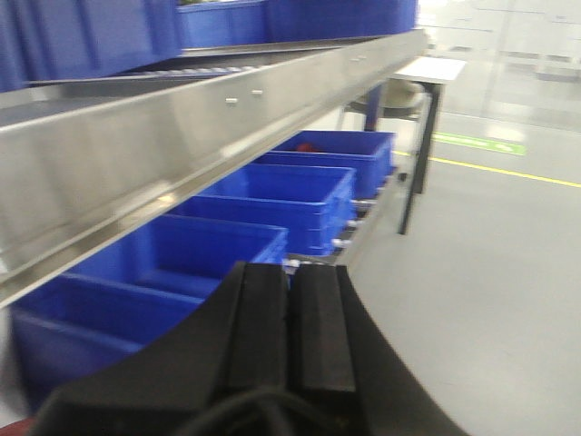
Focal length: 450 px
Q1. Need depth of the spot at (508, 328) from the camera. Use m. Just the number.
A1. 1.6

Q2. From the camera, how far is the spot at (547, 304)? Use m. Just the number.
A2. 1.7

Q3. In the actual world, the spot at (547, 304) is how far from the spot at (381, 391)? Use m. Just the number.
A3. 2.0

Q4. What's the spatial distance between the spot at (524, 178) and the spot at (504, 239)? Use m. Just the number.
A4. 0.9

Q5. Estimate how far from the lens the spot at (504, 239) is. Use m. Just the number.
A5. 2.1

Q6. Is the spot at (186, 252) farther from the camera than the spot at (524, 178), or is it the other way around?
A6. spot at (524, 178)

